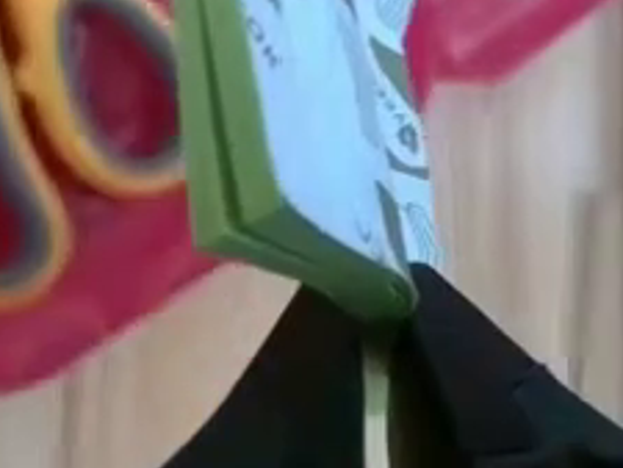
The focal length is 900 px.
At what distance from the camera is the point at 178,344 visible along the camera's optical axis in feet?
0.696

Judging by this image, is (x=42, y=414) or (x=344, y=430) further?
(x=42, y=414)

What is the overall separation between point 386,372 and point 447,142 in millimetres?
207

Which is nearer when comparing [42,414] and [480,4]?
[42,414]

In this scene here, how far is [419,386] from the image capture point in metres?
0.079

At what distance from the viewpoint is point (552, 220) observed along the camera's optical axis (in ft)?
1.094

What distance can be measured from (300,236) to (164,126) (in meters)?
0.125

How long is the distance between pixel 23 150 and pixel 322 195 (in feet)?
0.338

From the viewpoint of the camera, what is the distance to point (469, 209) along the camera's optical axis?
0.296 meters

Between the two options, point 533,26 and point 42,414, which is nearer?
point 42,414

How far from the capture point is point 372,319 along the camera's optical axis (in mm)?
90

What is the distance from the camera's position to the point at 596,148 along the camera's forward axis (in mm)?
356

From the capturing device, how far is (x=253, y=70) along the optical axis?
6.9 centimetres

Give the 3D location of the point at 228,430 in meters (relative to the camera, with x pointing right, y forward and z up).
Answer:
(-0.006, 0.067, -0.014)

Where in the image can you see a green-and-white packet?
(292, 9)

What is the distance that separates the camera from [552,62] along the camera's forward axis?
0.331 m

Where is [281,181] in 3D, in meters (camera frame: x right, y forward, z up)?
(-0.002, 0.069, 0.004)

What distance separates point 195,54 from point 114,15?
0.118m
